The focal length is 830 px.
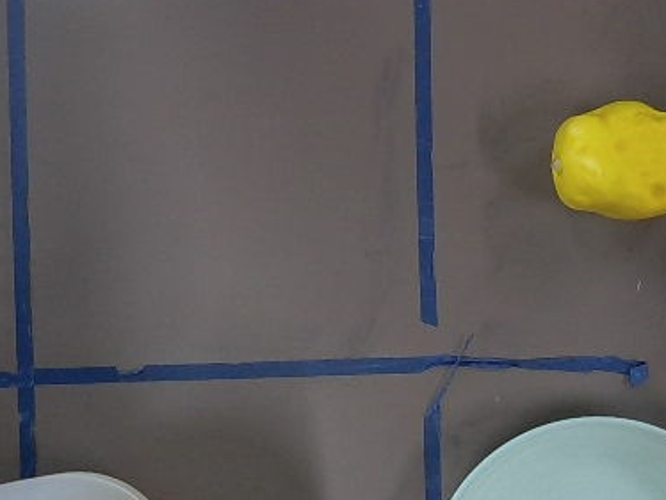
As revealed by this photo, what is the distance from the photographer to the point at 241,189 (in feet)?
1.661

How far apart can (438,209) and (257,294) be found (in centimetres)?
12.3

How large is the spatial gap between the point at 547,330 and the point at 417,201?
0.112m

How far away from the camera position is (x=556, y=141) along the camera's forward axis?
1.563 feet

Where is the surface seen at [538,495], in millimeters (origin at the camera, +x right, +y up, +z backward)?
(124, -149, -490)

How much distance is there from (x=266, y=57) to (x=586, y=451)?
0.306 metres

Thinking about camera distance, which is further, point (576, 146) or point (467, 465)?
point (467, 465)

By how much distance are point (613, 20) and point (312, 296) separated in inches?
9.82

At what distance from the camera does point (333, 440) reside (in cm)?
50.2

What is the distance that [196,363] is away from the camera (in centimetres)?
50.3

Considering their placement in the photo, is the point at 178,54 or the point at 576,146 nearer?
the point at 576,146

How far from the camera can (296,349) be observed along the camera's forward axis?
50.4cm

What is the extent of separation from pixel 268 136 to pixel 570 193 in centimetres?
18.3

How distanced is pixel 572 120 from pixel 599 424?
17.9cm

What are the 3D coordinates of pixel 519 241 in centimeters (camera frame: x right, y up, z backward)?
(11.4, 0.5, -50.5)

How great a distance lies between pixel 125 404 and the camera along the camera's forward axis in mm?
502

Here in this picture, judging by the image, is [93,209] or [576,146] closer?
[576,146]

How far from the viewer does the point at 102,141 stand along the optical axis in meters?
0.507

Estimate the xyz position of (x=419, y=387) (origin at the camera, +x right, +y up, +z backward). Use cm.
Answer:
(5.3, -8.4, -50.3)

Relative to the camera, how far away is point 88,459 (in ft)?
1.644

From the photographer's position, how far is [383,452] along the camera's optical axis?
502 millimetres
